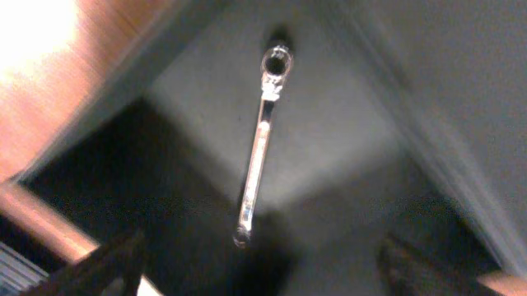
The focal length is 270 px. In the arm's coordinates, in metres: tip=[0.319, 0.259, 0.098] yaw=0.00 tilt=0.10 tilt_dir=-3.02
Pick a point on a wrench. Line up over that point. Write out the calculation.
Wrench: pixel (277, 62)
Going straight down, the gripper lands at: (276, 130)
Error right in the picture ≈ -0.001 m
Error up in the picture ≈ 0.049 m
Picture right, in the arm's axes = (cos(yaw), sin(yaw)) = (cos(0.00), sin(0.00)) = (1.000, 0.000)
Picture up, in the arm's axes = (-sin(yaw), cos(yaw)) = (0.000, 1.000)
Move = error right * picture right + error up * picture up = -0.001 * (1.000, 0.000) + 0.049 * (0.000, 1.000) = (-0.001, 0.049) m
Goal = tip + move = (0.319, 0.259) + (-0.001, 0.049) = (0.318, 0.308) m
Length of the move = sqrt((-0.001)^2 + 0.049^2) = 0.049 m
Already lined up (within 0.02 m)? 0.049 >= 0.02, so no
